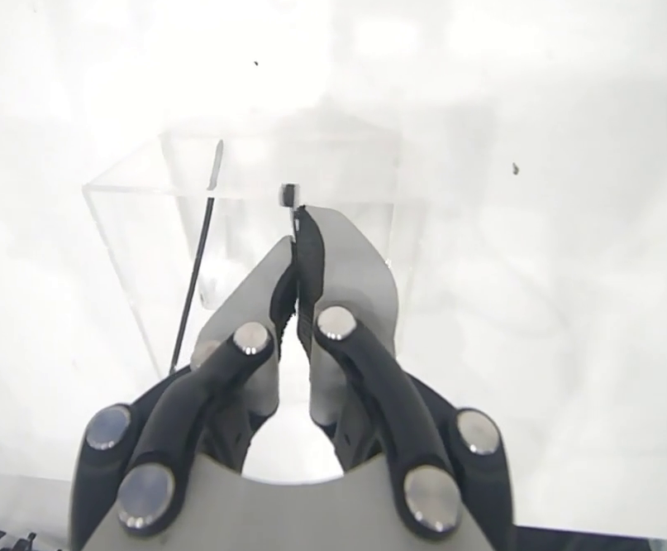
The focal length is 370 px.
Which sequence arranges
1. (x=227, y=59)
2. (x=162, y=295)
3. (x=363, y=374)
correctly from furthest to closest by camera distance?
(x=162, y=295)
(x=227, y=59)
(x=363, y=374)

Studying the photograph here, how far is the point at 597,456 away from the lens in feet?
0.743

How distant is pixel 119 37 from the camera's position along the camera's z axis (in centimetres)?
10.6

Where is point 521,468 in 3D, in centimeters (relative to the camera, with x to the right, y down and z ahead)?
(11.4, 11.5, 24.4)

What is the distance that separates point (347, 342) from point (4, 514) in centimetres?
330.2

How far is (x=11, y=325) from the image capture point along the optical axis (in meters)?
0.218

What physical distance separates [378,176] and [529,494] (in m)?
0.249

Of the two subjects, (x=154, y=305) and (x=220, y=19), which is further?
(x=154, y=305)

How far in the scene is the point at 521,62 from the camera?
10.1 centimetres

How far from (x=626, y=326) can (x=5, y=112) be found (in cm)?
26.0

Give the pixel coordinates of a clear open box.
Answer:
(122, 255)

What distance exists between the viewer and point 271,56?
0.347 ft

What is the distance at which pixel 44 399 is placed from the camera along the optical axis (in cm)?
27.3

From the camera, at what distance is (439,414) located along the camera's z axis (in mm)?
79

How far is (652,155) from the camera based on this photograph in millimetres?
114

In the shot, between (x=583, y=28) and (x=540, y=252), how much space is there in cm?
7.6

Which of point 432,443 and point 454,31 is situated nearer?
point 432,443

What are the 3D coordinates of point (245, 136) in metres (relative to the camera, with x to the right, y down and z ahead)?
(-0.031, -0.050, 0.124)
